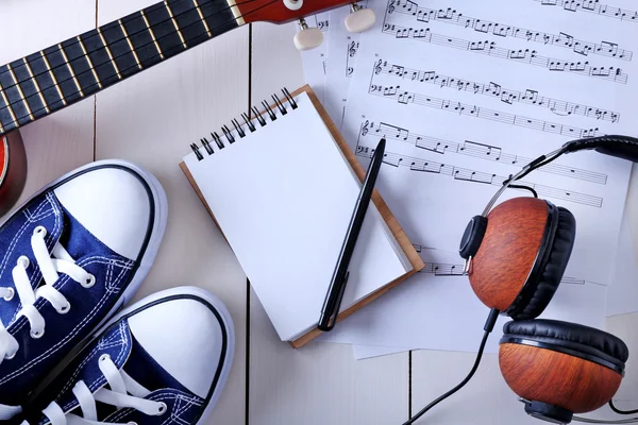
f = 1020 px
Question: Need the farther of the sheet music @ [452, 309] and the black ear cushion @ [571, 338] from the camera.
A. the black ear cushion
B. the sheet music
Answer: B. the sheet music

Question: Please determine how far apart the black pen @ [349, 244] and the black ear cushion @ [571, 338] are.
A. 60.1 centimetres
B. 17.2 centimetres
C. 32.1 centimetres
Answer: B. 17.2 centimetres

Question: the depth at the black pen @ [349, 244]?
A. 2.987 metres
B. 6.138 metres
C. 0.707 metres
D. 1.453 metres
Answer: C. 0.707 metres

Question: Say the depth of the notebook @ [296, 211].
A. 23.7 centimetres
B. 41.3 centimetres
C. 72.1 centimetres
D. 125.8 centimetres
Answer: C. 72.1 centimetres

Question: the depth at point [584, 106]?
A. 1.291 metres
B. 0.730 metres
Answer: B. 0.730 metres

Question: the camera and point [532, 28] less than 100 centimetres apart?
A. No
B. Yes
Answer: B. Yes

